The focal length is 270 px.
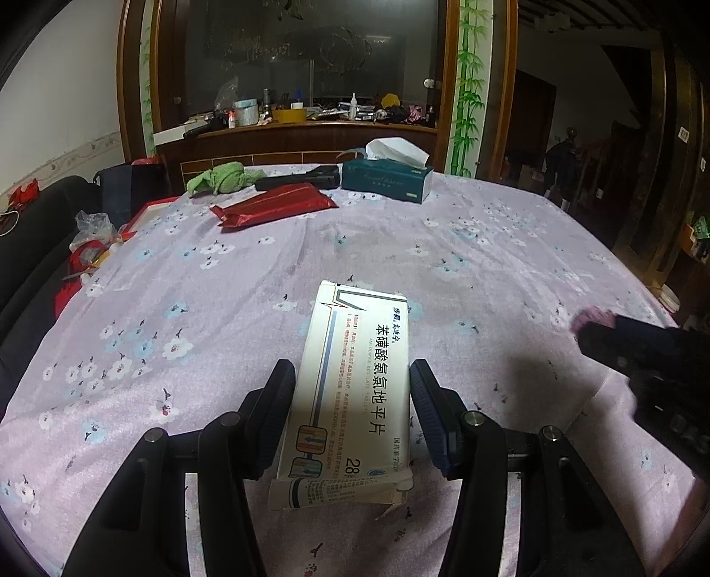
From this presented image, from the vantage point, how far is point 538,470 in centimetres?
5.2

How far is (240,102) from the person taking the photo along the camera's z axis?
800 millimetres

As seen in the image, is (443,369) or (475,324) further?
(475,324)

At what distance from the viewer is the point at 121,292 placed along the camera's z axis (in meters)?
0.223

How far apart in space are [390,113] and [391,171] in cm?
63.0

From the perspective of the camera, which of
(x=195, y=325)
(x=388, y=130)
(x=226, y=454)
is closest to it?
(x=226, y=454)

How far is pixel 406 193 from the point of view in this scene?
41.5 cm

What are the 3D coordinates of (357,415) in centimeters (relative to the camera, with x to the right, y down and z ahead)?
(0.2, 5.0, 10.6)

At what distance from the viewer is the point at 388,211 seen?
1.266ft

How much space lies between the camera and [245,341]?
0.191 m

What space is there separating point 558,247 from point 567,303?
17.4cm

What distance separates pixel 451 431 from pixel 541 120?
5.424 meters

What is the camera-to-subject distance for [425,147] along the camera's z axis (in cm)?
90.3

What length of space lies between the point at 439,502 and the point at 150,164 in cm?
133.1

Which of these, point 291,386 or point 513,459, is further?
point 291,386

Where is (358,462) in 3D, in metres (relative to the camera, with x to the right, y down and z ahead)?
(0.002, 0.065, 0.092)

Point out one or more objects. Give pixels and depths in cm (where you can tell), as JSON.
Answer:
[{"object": "ball", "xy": [593, 319]}, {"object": "white medicine box", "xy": [355, 390], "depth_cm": 11.3}]

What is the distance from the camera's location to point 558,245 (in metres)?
0.358
